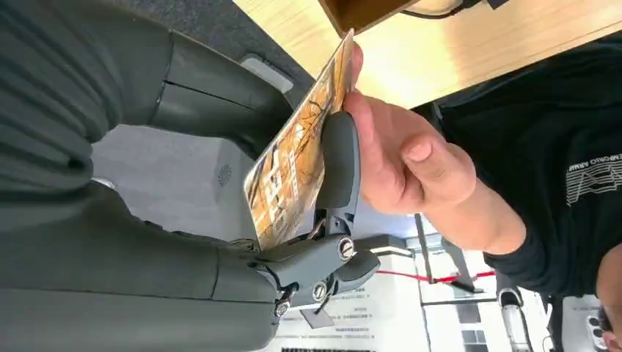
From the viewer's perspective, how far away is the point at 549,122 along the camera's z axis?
25.70 inches

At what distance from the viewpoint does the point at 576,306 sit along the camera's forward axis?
1.354 meters

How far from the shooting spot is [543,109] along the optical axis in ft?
2.177

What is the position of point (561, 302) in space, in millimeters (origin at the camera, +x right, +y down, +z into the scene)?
(1146, 571, 1440)

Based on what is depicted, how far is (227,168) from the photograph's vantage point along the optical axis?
54.32 inches

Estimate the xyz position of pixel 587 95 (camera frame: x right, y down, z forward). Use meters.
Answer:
(0.557, -0.167, 0.634)

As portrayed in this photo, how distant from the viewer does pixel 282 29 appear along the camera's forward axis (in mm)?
353

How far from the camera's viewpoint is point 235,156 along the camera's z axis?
1.344 meters

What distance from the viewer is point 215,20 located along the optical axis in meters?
1.229

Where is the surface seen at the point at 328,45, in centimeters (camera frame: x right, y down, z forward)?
(2.1, -15.9, 37.9)

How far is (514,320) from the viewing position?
154.7 cm

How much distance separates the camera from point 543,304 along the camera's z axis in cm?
159.6
